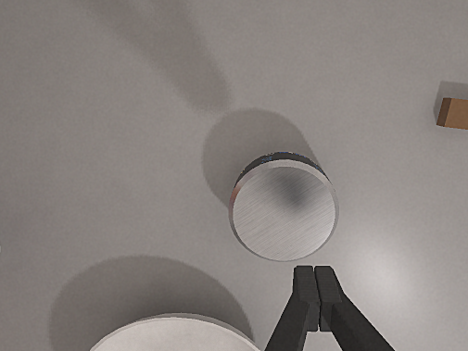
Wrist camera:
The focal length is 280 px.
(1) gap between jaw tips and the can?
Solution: about 6.0 cm
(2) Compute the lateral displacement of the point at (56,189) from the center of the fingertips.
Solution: left 21.0 cm
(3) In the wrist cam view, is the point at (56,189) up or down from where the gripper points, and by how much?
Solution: up 2.4 cm
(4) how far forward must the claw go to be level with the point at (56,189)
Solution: about 8.6 cm
